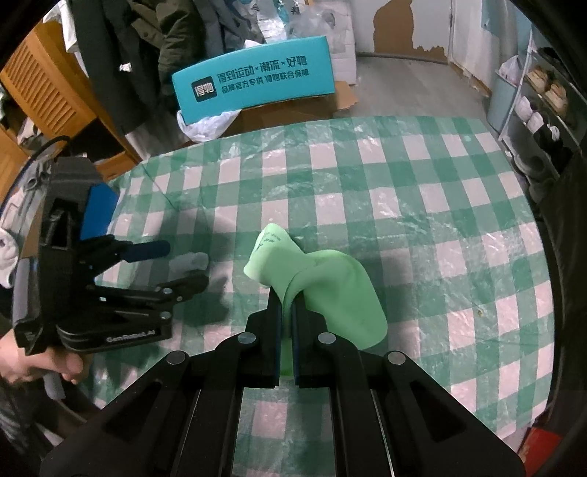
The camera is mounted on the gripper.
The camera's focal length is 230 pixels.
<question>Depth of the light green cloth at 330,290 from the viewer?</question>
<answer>Estimated at 124 millimeters.</answer>
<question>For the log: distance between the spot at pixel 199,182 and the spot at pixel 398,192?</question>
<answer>About 250 millimeters apart.</answer>
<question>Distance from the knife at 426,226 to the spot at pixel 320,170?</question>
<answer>I can't find the knife in this picture.</answer>
